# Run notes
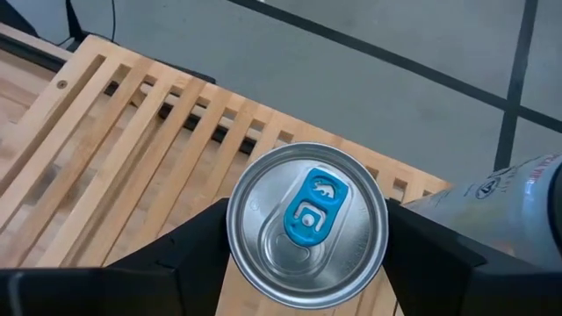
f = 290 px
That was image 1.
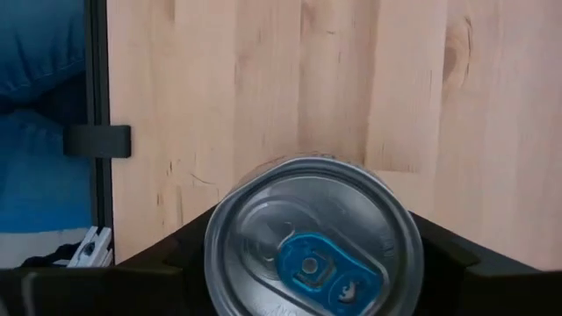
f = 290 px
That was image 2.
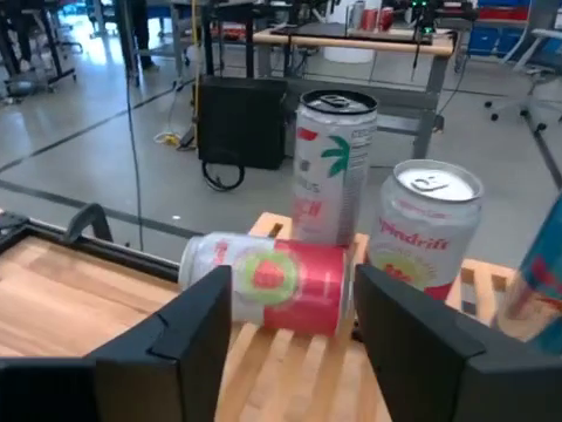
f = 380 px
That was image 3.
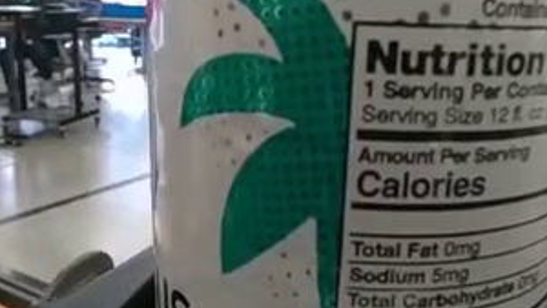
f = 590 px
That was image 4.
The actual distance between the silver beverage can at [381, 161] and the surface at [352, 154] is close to 0.3 cm.
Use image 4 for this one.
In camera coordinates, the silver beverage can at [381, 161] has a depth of 6.2 cm.
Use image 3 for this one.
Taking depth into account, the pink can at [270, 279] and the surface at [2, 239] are 56.2 cm apart.
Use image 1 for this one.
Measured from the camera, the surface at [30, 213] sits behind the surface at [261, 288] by 13.3 cm.
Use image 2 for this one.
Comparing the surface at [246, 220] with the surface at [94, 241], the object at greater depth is the surface at [94, 241].
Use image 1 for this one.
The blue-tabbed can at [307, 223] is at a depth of 9.0 cm.
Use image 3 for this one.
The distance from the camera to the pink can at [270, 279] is 27.3 cm.
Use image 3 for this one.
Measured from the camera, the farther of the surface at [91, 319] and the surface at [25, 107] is the surface at [25, 107].
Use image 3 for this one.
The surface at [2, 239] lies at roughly 60.0 cm from the camera.
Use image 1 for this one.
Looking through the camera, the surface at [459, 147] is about 146.3 cm away.
